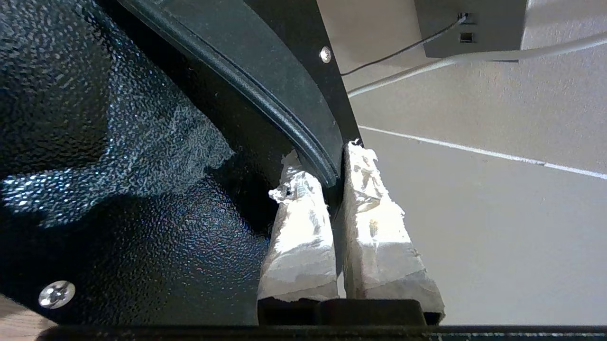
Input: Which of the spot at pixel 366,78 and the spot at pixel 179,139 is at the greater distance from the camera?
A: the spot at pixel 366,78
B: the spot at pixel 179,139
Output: A: the spot at pixel 366,78
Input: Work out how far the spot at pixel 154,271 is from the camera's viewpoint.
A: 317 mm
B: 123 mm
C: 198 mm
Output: B: 123 mm
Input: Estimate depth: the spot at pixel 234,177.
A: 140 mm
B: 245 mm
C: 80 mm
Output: A: 140 mm
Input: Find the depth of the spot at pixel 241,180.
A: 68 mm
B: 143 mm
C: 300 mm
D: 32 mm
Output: B: 143 mm
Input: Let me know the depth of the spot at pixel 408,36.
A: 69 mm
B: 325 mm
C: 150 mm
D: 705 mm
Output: B: 325 mm
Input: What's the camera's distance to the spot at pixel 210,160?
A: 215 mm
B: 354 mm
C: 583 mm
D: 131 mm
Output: D: 131 mm
